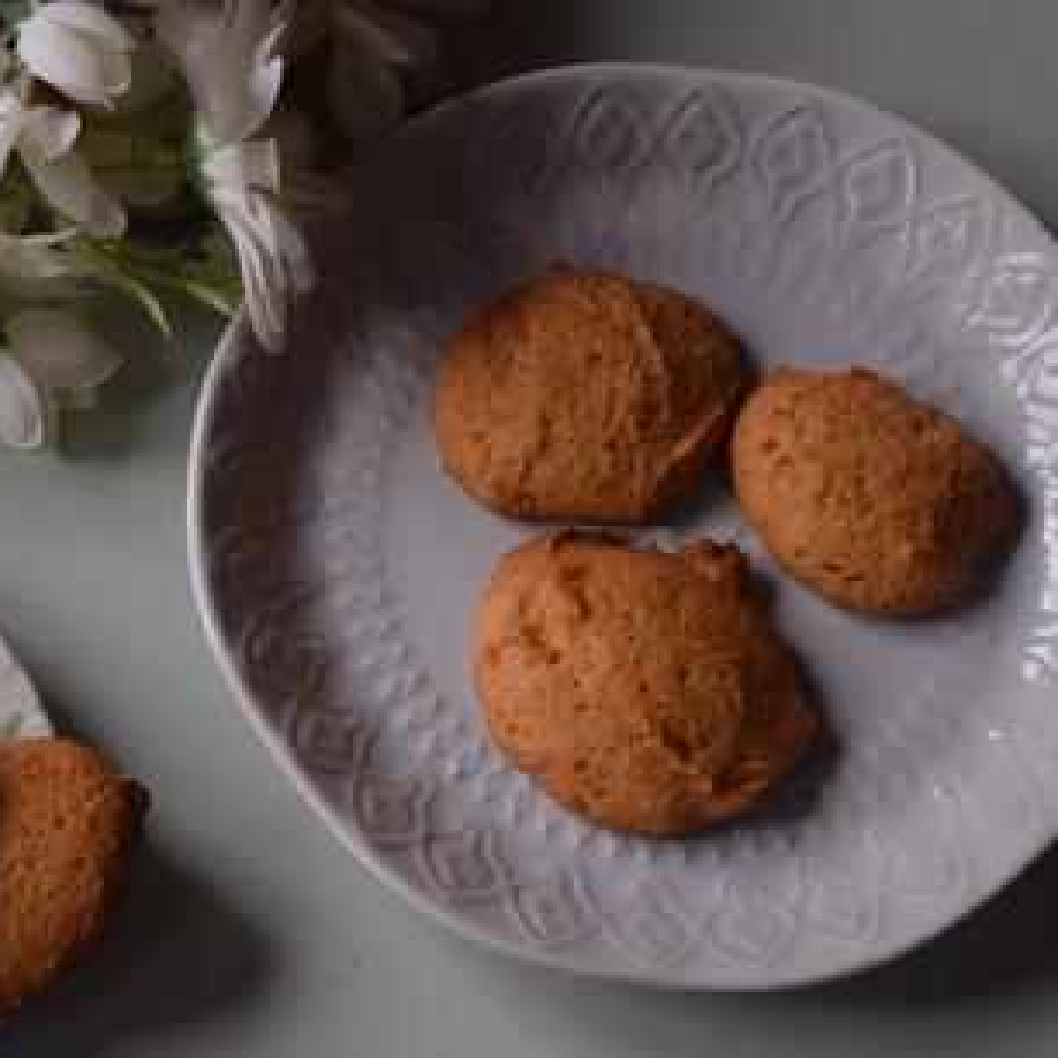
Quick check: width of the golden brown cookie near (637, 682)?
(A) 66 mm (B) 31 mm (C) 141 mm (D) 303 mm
(A) 66 mm
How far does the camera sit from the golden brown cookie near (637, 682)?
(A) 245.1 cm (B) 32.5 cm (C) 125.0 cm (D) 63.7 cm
(D) 63.7 cm
